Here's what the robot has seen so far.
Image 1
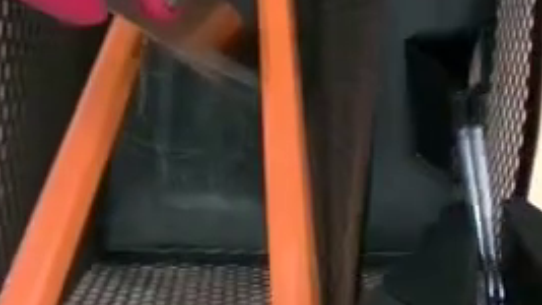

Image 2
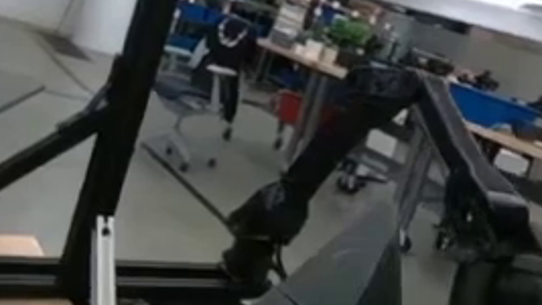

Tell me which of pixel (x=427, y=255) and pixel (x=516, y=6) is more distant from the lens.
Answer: pixel (x=516, y=6)
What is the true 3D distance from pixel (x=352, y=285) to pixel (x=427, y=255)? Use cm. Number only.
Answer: 428.3
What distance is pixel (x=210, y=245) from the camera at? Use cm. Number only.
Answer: 330.5
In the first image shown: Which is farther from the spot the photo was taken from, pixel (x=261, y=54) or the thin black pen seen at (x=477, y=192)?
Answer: pixel (x=261, y=54)
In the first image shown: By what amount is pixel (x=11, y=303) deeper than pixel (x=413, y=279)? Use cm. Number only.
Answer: 2.5
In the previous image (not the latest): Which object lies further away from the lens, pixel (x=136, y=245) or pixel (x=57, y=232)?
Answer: pixel (x=136, y=245)
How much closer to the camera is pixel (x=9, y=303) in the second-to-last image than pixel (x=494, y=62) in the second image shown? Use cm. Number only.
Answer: 518.4
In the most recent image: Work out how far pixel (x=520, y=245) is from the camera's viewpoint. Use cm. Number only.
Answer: 57.7
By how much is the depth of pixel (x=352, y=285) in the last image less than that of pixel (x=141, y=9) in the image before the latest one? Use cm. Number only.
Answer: 2.6
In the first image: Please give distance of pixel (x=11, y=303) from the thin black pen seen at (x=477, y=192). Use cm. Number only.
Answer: 6.7
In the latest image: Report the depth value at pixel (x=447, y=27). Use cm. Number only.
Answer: 545.6
